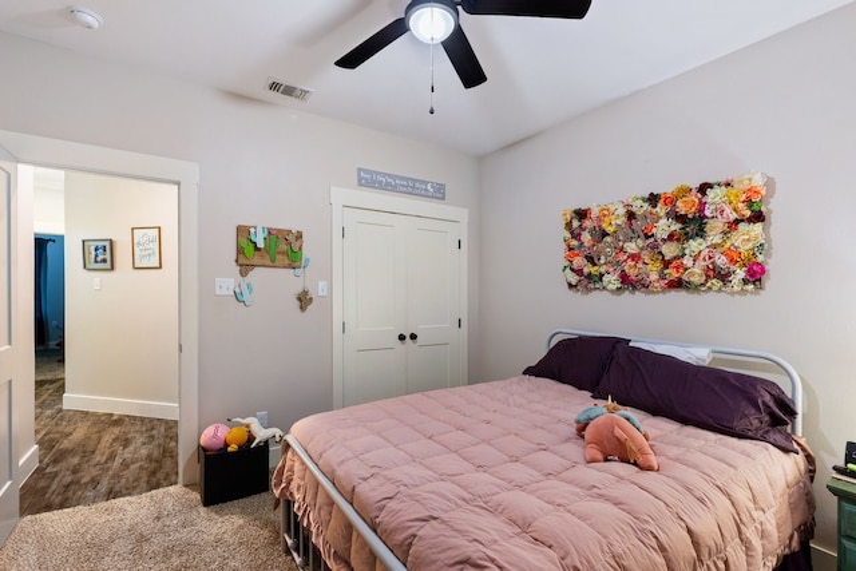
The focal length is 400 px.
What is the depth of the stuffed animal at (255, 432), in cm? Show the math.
Opposite edges: (229, 418), (279, 442)
Physical span ≈ 35.8 cm
Apparent span = √((279 - 229)² + (442 - 418)²) = 55 px
Depth = focal length · physical span / apparent span = 400 · 35.8 / 55 = 260.4 cm
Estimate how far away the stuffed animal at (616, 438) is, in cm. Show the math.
Opposite edges: (576, 416), (658, 469)
Physical span ≈ 38.3 cm
Apparent span = √((658 - 576)² + (469 - 416)²) = 98 px
Depth = focal length · physical span / apparent span = 400 · 38.3 / 98 = 156.3 cm
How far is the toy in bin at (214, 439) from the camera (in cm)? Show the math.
Opposite edges: (199, 438), (225, 437)
Physical span ≈ 15.8 cm
Apparent span = √((225 - 199)² + (438 - 437)²) = 26 px
Depth = focal length · physical span / apparent span = 400 · 15.8 / 26 = 243.1 cm
